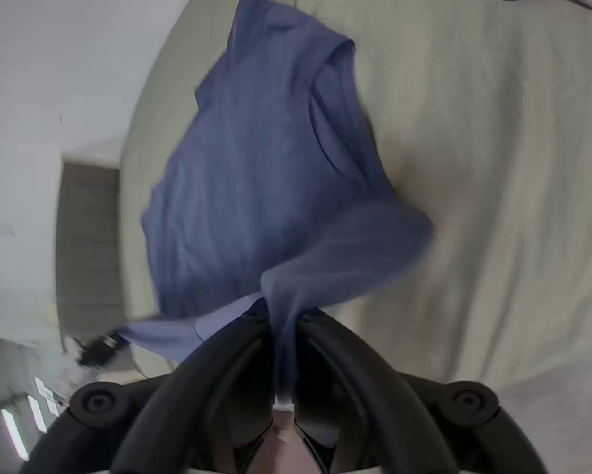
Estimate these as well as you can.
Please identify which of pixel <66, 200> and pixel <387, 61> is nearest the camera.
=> pixel <387, 61>
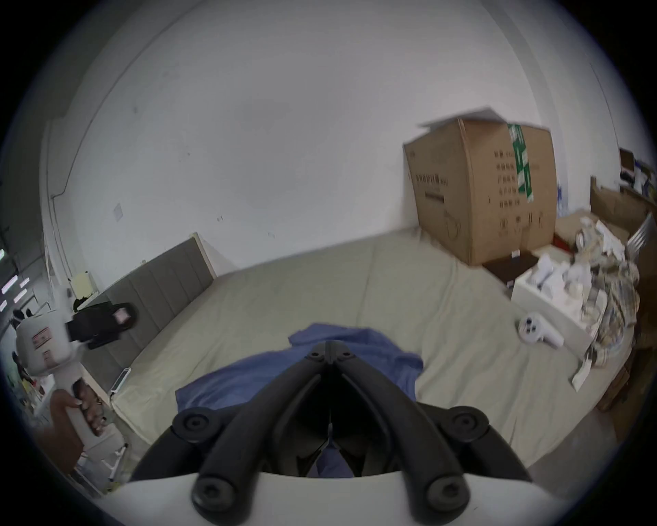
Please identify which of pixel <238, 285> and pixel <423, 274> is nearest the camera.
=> pixel <423, 274>
